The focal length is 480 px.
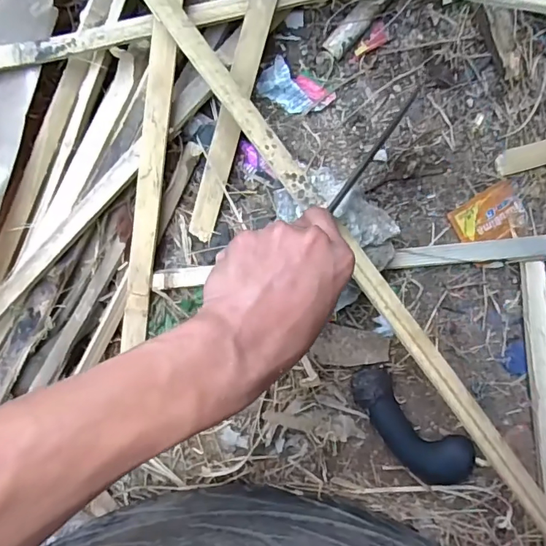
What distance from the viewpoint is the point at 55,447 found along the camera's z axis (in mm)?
190

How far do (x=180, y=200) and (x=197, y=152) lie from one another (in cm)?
4.8

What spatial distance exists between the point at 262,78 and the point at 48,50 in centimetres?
18.9

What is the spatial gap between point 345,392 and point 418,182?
0.693 feet

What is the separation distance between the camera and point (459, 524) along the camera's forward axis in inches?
17.86

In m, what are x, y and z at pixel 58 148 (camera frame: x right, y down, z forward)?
(-0.201, -0.117, 0.449)

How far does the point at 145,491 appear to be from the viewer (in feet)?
1.58

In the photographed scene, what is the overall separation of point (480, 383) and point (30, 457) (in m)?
0.40

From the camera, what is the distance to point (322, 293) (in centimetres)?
27.2

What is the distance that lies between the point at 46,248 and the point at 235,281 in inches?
9.61

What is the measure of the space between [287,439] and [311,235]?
25.7 centimetres

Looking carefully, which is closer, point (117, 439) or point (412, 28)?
point (117, 439)

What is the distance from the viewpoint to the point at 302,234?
273mm

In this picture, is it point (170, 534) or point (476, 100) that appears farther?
point (476, 100)

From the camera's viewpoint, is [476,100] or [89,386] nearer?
[89,386]

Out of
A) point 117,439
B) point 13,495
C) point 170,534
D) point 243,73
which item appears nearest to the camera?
point 13,495

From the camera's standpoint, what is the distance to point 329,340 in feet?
1.48

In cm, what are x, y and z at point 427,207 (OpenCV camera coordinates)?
(14.4, -6.1, 44.7)

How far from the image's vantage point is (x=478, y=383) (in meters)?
0.46

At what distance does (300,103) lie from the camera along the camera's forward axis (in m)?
0.45

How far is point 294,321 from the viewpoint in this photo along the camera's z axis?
263mm

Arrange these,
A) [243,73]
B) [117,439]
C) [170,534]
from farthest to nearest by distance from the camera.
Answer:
[243,73] > [170,534] > [117,439]

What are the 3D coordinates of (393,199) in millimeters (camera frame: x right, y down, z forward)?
(113, -69, 448)
